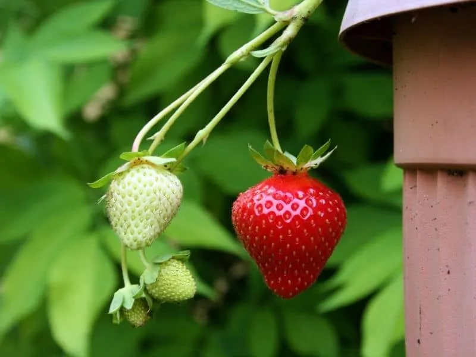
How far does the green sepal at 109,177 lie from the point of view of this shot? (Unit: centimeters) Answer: 32.8
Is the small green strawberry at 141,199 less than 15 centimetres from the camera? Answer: no
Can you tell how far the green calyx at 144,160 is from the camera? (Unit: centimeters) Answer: 33.1
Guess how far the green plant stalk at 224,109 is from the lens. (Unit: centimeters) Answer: 32.6
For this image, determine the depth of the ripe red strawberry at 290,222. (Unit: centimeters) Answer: 34.9
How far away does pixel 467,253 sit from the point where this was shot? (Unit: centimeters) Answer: 33.8
